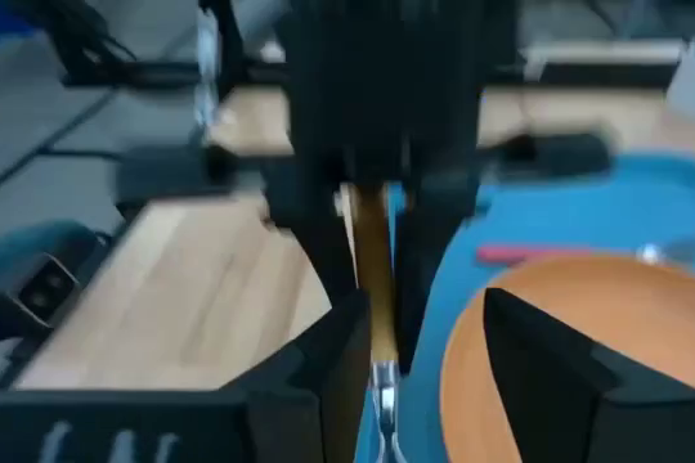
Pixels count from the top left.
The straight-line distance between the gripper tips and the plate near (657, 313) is twenty-seven centimetres.
